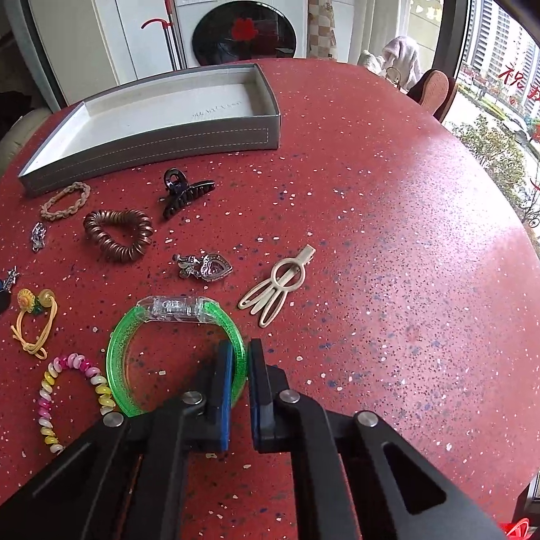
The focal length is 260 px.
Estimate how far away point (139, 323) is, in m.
0.140
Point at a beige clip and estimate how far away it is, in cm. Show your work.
Location: (277, 286)
Edge pixels: (252, 314), (311, 246)
Size in the image = sqrt((311 - 252)^2 + (314 - 246)^2) = 90 px
Real size: about 5.3 cm
Distance = focal length * real size / size in the image = 260 * 5.3 / 90 = 15.3 cm
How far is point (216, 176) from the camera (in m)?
0.197
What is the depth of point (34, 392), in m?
0.125
